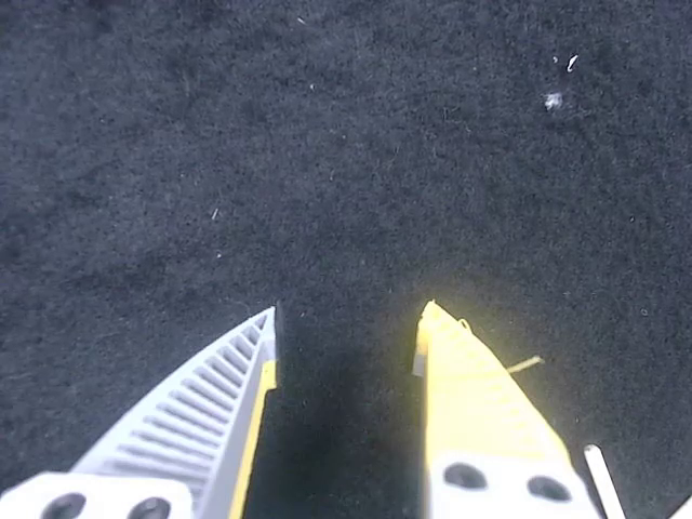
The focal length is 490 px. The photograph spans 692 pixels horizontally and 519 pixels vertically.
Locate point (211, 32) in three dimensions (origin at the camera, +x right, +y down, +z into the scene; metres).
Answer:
(-0.034, -0.062, 0.139)

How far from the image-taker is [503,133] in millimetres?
169

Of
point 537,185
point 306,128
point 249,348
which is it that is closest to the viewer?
point 249,348

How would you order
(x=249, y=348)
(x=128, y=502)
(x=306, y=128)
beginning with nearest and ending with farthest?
(x=128, y=502) → (x=249, y=348) → (x=306, y=128)

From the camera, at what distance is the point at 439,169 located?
0.161 metres

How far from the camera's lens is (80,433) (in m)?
0.126

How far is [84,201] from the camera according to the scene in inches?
5.05

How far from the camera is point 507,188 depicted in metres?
0.169

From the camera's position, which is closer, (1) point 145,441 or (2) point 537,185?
(1) point 145,441

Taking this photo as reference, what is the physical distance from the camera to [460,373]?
0.105 meters

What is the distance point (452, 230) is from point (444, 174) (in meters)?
0.019

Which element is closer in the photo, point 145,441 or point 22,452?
point 145,441

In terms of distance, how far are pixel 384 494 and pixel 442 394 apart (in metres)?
0.070

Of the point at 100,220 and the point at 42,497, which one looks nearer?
the point at 42,497

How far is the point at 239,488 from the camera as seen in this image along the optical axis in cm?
9.0

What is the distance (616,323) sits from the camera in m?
0.181

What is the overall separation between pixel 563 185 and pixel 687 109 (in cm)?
7.0

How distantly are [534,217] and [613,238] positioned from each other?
1.40 inches

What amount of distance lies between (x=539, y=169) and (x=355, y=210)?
0.233ft

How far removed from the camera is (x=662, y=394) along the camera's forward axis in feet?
0.607

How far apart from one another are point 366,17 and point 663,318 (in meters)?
0.155

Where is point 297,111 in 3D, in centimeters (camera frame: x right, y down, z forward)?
(-1.1, -4.2, 14.6)

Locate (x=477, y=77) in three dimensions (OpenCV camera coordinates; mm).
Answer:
(49, -59, 167)
